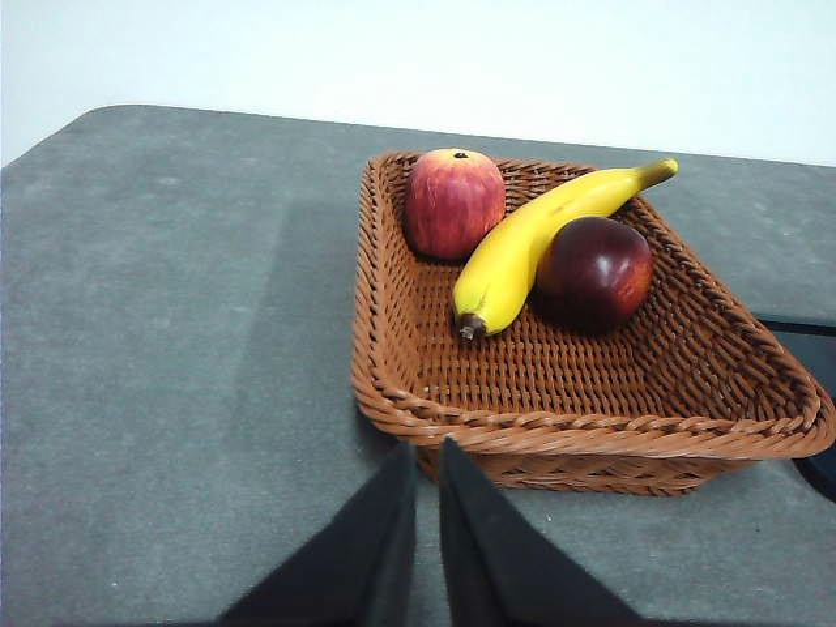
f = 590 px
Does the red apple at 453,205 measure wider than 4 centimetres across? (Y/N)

Y.

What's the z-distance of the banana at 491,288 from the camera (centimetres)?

I'd estimate 32.5 centimetres.

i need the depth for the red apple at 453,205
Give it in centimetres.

About 38.1 centimetres from the camera.

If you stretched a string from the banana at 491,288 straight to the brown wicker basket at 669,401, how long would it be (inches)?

About 4.3 inches.

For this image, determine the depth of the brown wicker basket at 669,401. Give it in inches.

The depth is 12.2 inches.

